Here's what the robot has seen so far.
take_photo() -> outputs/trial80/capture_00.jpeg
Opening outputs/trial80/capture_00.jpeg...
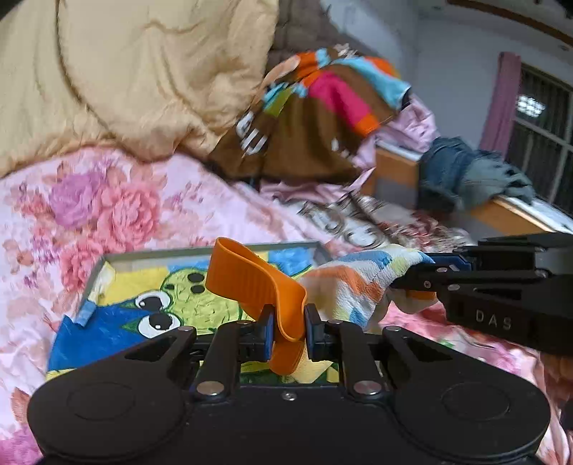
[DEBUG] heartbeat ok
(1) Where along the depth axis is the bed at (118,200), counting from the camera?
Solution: about 41.4 centimetres
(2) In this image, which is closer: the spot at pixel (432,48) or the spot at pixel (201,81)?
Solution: the spot at pixel (201,81)
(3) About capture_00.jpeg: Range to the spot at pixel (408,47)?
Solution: about 186.0 centimetres
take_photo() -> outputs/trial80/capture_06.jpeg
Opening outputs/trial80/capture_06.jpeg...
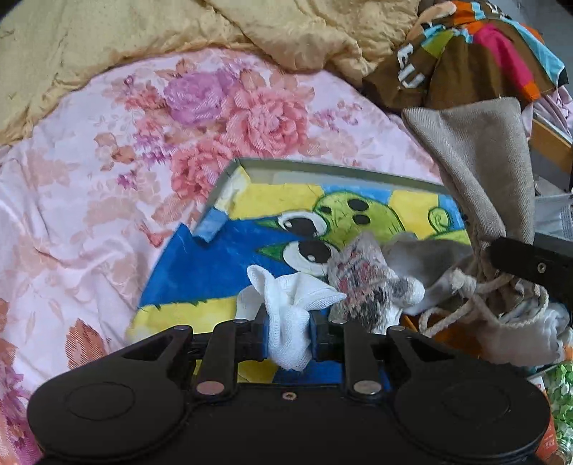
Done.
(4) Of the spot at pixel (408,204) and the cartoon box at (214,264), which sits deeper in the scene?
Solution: the spot at pixel (408,204)
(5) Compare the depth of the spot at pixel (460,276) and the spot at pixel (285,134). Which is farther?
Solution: the spot at pixel (285,134)
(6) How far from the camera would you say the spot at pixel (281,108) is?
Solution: about 38.2 centimetres
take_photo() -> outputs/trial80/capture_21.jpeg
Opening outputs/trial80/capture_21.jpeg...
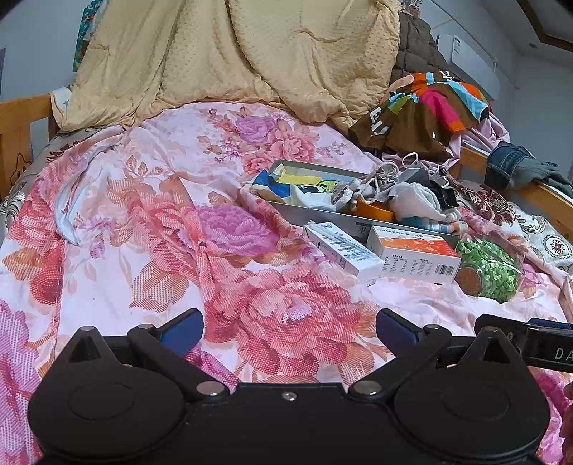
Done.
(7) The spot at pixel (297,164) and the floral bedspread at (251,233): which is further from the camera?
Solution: the spot at pixel (297,164)
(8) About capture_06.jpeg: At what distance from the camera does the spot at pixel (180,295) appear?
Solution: about 16.9 centimetres
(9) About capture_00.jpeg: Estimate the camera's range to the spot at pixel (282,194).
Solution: about 52.9 centimetres
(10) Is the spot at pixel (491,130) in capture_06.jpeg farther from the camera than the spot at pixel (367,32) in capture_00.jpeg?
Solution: no
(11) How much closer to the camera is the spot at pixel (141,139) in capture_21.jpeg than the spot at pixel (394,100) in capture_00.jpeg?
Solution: 15.4 centimetres
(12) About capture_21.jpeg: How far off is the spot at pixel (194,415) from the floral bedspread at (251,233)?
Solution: about 29.2 centimetres
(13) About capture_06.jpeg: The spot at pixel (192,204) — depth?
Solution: about 27.7 centimetres
